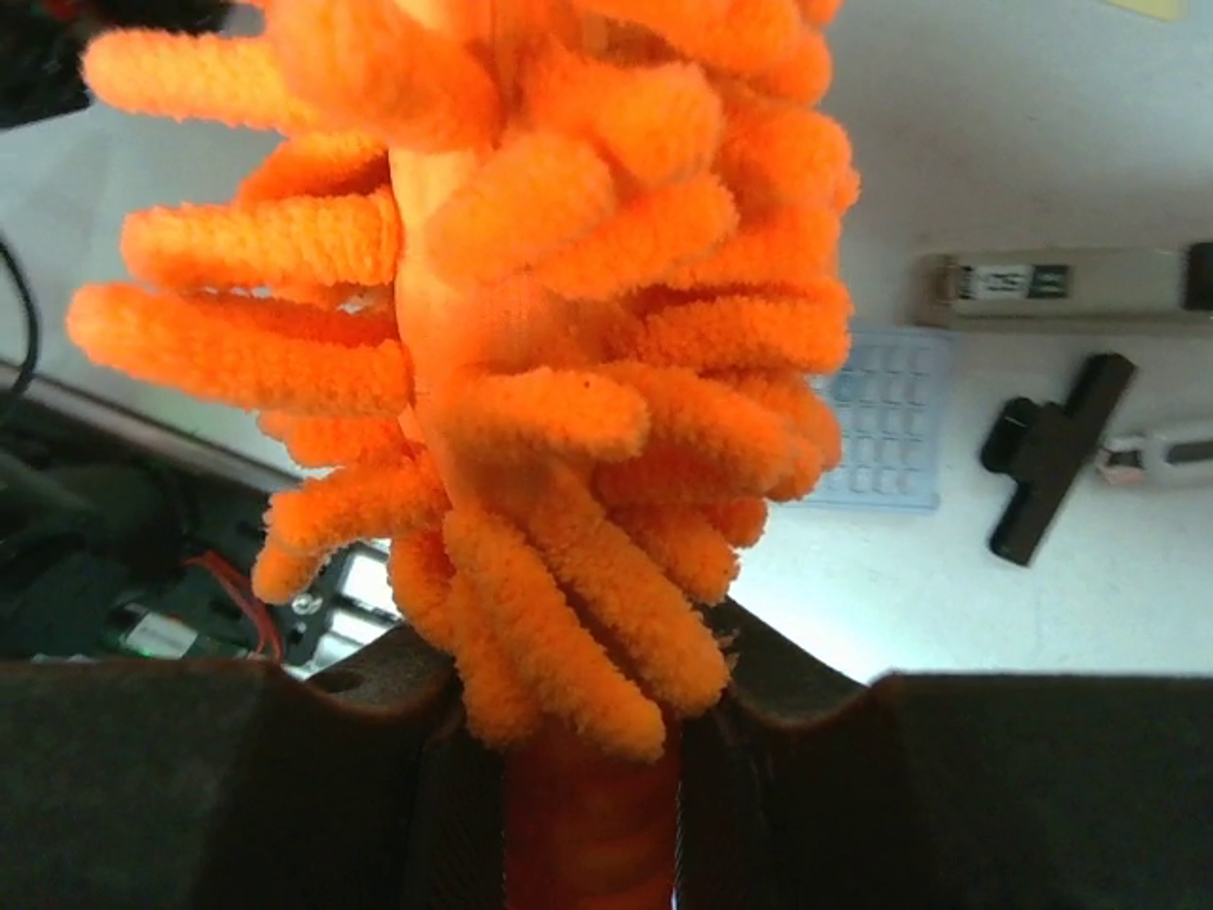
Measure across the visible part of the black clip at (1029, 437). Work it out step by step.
Real size: about 4.2 cm
Opposite edges: (998, 419), (1082, 468)
Size in the image = sqrt((1082 - 998)^2 + (468 - 419)^2) = 97 px
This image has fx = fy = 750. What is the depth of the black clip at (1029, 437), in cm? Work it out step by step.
Depth = focal length * real size / size in the image = 750 * 4.2 / 97 = 32.5 cm
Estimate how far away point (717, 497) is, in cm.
7.7
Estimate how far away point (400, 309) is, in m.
0.07
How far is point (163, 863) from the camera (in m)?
0.03
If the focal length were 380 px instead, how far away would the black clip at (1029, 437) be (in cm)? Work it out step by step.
Depth = focal length * real size / size in the image = 380 * 4.2 / 97 = 16.5 cm
